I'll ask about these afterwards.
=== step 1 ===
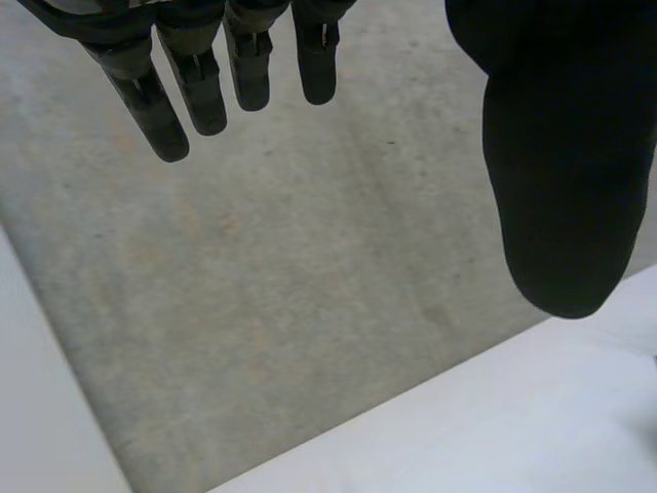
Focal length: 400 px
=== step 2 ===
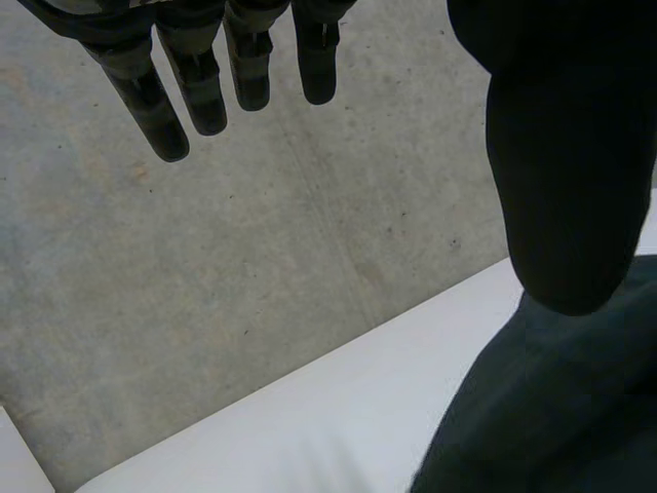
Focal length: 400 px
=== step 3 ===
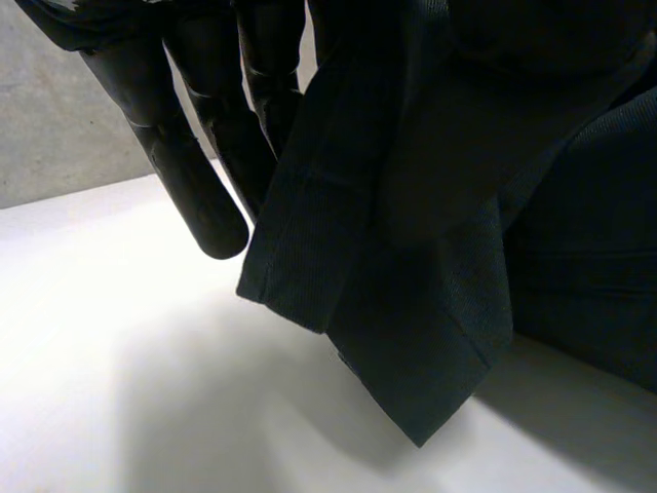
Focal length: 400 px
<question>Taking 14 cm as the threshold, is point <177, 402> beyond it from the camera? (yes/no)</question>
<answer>Yes.</answer>
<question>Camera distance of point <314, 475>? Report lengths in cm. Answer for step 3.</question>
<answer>Around 15.1 cm.</answer>
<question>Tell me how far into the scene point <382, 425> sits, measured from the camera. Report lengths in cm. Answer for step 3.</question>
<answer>Around 17.1 cm.</answer>
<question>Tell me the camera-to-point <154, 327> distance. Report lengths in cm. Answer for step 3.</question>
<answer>Somewhere near 23.8 cm.</answer>
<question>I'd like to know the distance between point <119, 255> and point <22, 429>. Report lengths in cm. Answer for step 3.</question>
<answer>Straight line: 18.2 cm.</answer>
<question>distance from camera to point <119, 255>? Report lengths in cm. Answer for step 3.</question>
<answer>Maybe 33.7 cm.</answer>
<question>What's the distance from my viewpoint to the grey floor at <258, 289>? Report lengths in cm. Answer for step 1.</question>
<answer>The depth is 69.1 cm.</answer>
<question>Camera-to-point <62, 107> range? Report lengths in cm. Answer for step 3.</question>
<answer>It's about 52.4 cm away.</answer>
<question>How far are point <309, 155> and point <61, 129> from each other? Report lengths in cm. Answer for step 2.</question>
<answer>37.7 cm</answer>
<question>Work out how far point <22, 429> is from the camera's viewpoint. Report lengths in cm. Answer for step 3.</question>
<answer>Estimated at 17.7 cm.</answer>
